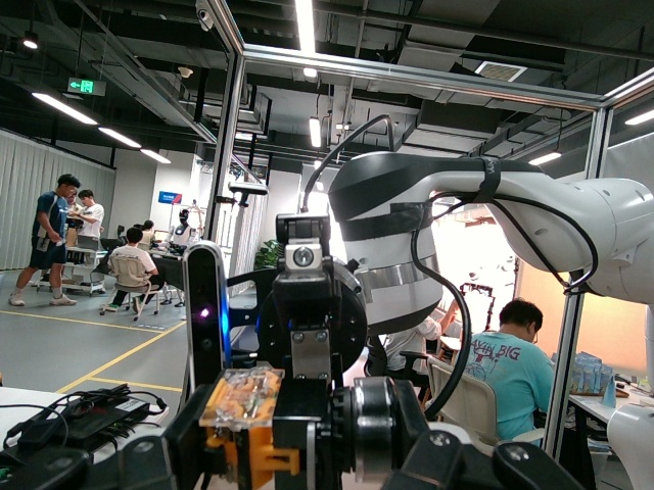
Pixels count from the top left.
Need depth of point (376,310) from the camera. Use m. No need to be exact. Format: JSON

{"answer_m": 0.39}

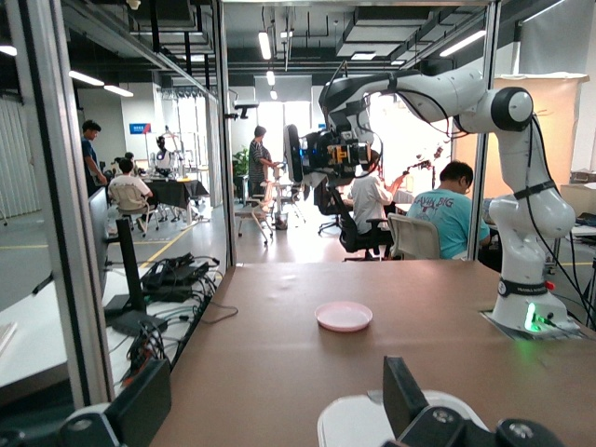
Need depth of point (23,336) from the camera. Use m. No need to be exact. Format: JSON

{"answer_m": 1.03}

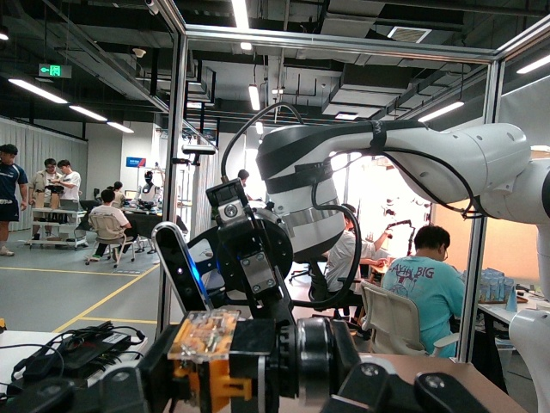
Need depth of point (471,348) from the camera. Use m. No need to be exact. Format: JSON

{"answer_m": 1.28}

